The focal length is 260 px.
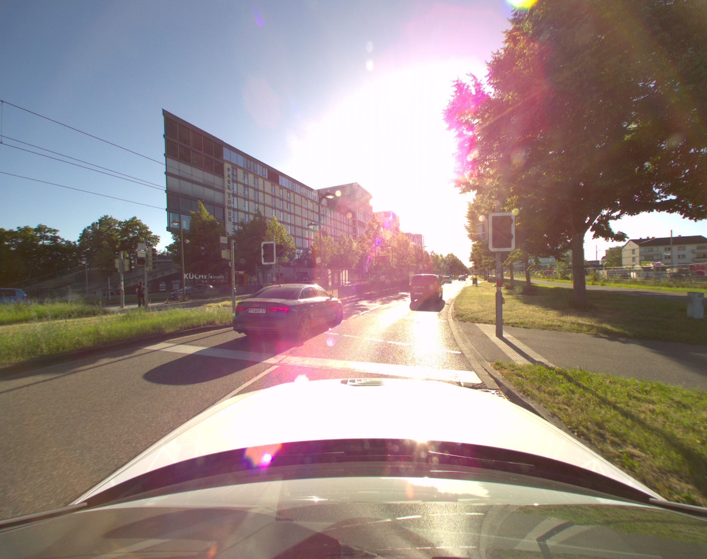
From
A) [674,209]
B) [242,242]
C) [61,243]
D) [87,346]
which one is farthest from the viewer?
[61,243]

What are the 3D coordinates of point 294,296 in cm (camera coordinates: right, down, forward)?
(-163, 46, 672)

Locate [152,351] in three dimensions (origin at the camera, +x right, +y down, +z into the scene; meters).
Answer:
(-4.30, 1.51, 5.53)

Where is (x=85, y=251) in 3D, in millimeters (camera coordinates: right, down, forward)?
(-56833, -5362, 55076)

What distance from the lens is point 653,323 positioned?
7.83 m

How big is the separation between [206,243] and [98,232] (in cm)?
3896

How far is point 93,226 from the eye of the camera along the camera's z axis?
2468 inches

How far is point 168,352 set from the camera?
215 inches

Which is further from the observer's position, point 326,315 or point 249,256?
point 249,256

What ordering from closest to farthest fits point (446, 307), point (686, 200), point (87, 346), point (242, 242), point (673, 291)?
point (87, 346) → point (686, 200) → point (446, 307) → point (673, 291) → point (242, 242)

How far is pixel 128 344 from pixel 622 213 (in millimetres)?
16107

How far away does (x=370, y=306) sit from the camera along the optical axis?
14183 millimetres

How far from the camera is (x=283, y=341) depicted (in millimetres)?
6068

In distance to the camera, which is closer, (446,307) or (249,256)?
(446,307)

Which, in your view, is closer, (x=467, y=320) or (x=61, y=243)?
(x=467, y=320)

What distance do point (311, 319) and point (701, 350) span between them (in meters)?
8.32

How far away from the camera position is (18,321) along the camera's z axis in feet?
34.4

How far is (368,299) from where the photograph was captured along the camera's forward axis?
19240 millimetres

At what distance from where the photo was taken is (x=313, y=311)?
288 inches

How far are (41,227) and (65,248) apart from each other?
208 inches

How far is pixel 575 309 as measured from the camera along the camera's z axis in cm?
1055

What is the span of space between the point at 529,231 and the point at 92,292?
48.9 meters

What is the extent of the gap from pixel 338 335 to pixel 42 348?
19.0 feet
